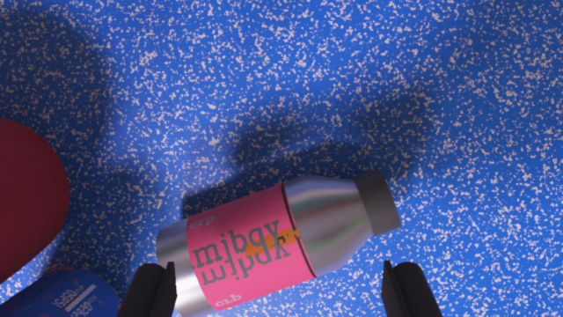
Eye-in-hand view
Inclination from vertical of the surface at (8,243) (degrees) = 2°
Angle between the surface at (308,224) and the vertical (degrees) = 74°
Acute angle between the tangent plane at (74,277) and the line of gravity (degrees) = 0°
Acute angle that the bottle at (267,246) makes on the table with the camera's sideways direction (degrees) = 21°
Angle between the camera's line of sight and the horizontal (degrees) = 83°
